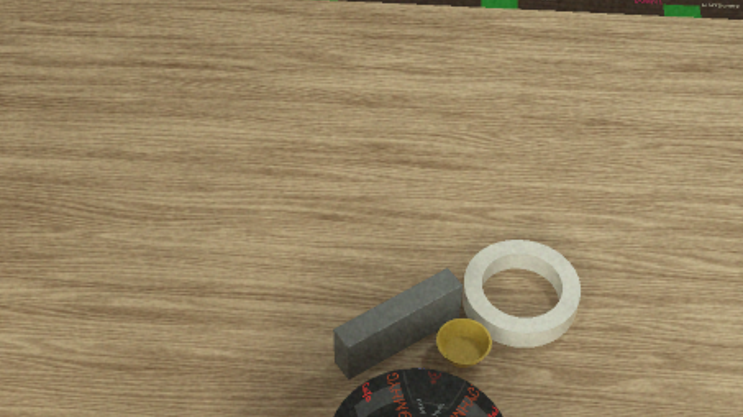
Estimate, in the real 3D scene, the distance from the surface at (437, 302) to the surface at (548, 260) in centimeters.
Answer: 13.2 centimeters.
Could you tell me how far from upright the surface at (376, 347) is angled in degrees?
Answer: 0 degrees.
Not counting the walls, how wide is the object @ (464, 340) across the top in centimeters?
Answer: 4.6 centimeters.
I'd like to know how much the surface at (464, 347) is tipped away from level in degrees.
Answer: 1 degree.
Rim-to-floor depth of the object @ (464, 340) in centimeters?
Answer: 1.6 centimeters.
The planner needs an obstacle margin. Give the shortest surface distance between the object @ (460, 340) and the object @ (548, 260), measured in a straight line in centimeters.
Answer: 0.5 centimeters.
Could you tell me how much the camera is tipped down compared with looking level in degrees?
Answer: 49 degrees.
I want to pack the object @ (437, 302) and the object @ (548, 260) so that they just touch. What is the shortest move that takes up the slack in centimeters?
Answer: 0.9 centimeters.
